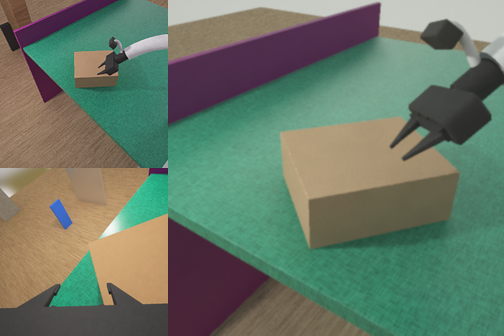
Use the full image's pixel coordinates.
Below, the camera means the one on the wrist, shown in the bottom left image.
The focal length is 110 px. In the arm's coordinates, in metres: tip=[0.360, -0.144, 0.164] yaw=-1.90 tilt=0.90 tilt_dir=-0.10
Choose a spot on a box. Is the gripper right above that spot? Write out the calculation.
Box: at (155, 264)
Going straight down, the gripper lands at: (105, 304)
Error right in the picture ≈ 0.106 m
Error up in the picture ≈ 0.039 m
Picture right, in the arm's axes = (cos(yaw), sin(yaw)) = (cos(-1.90), sin(-1.90)) = (-0.323, -0.946)
Picture up, in the arm's axes = (-sin(yaw), cos(yaw)) = (0.946, -0.323)
Move = error right · picture right + error up · picture up = 0.106 · (-0.323, -0.946) + 0.039 · (0.946, -0.323) = (0.003, -0.113) m
Goal = tip + move = (0.360, -0.144) + (0.003, -0.113) = (0.363, -0.257) m
Length of the move = √(0.003² + (-0.113)²) = 0.113 m
Lined up (within 0.02 m)? 0.113 ≥ 0.02, so no
